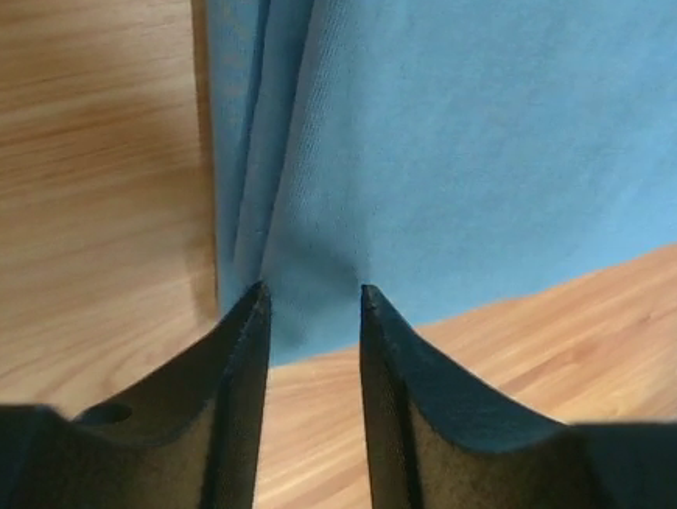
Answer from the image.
- Say whether the spot at (514, 330) is located less than 0.5 m from the camera that shot this. Reply YES or NO.
= YES
- Which is nearer in depth, the spot at (467, 402) or the spot at (548, 67)?
= spot at (467, 402)
- Tell me the distance from the viewpoint to the spot at (128, 92). (in m) Digits only.
= 0.123
- Let me check the distance from the spot at (125, 91) to the spot at (39, 375). (in m) Digits only.
= 0.076
- What's the depth to the spot at (39, 375), in m? Digits only.
= 0.150
- How far off is the spot at (355, 38) from whoever took this picture, in m? Digits only.
= 0.126
- Along the viewing direction, how far away is the spot at (125, 91), in m? Digits only.
= 0.123
